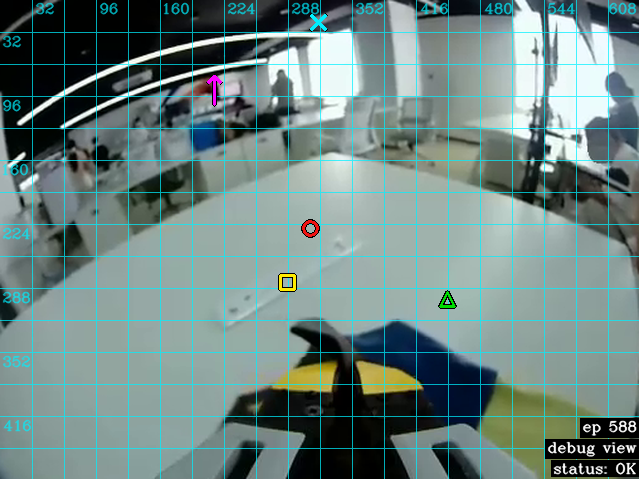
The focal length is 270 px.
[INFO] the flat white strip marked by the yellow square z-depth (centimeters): 45
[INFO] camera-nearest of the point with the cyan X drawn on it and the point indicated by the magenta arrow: point with the cyan X drawn on it
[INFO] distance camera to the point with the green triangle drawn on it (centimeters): 35
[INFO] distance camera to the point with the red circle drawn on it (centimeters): 60
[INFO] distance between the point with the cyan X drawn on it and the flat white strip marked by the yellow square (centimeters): 613
